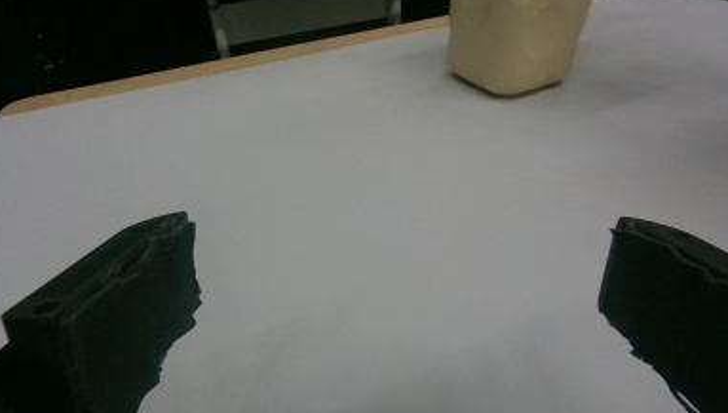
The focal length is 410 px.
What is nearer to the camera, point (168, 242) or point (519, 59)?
point (168, 242)

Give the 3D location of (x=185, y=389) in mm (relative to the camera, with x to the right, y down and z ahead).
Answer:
(-68, 69, 153)

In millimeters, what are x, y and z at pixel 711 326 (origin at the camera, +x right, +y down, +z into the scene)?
(58, 20, 69)

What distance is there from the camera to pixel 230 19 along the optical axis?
1.57 m

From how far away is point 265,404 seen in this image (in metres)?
0.15

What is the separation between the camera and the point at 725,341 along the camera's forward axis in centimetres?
6.7

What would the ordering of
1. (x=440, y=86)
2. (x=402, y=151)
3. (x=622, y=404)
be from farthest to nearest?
(x=440, y=86) → (x=402, y=151) → (x=622, y=404)

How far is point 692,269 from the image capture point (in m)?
0.07

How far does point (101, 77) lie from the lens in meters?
1.56

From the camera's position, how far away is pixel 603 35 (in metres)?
0.43

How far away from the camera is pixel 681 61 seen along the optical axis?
0.38 meters

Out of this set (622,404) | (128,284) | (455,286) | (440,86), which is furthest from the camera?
(440,86)

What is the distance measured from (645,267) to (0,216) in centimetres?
31.1

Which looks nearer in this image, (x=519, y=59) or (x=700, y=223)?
(x=700, y=223)

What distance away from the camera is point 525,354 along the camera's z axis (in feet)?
0.52

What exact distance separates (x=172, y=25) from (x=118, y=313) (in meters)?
1.66

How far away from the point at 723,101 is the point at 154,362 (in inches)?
15.99

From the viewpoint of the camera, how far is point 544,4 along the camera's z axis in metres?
0.29

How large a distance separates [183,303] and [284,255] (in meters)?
0.13

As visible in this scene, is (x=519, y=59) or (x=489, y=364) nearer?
(x=489, y=364)

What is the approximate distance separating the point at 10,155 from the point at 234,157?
0.552 ft

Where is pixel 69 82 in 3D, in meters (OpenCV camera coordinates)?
(-1.065, -0.447, 1.477)

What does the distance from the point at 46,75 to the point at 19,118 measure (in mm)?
1301
